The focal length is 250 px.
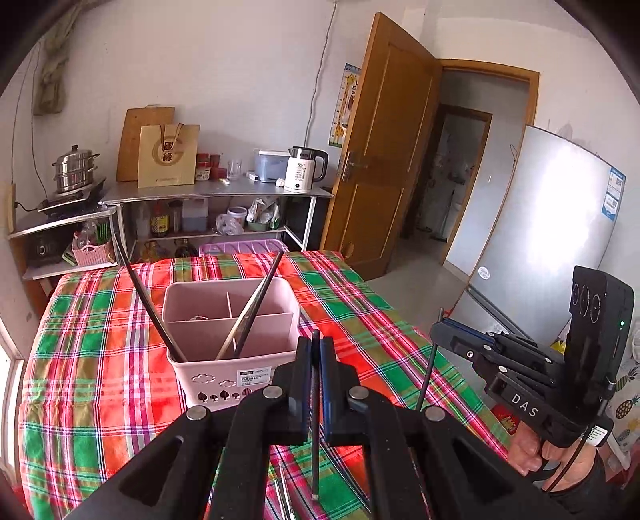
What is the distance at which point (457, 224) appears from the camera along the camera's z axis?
8.379 feet

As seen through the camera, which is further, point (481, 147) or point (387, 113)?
point (481, 147)

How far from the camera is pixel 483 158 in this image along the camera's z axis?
2.048 m

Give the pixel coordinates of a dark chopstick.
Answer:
[315, 440]

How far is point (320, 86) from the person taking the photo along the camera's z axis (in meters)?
1.296

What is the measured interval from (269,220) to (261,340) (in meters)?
1.369

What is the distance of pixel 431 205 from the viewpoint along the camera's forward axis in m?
3.443

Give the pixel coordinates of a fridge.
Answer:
[540, 224]

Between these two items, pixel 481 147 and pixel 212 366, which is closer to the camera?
pixel 212 366

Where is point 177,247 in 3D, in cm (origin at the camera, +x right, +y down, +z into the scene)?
(-88.5, -20.7, 137.6)

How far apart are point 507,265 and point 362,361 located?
31.66 inches

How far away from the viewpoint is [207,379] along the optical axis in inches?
9.03

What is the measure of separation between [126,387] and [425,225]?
13.228ft

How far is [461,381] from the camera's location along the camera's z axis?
14.85 inches

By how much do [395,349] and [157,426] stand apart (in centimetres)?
40.9

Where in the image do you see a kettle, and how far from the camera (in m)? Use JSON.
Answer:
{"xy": [304, 167], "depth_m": 1.148}

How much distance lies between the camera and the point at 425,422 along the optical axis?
62 millimetres

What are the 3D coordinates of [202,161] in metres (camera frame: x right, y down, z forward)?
(-0.665, -0.691, 1.197)

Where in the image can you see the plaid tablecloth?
[91,360]

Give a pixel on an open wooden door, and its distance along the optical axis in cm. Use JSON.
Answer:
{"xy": [384, 152], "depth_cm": 136.7}

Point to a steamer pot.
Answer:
(74, 167)

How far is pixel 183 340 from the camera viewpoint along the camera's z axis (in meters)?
0.236

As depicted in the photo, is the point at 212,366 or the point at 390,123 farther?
the point at 390,123
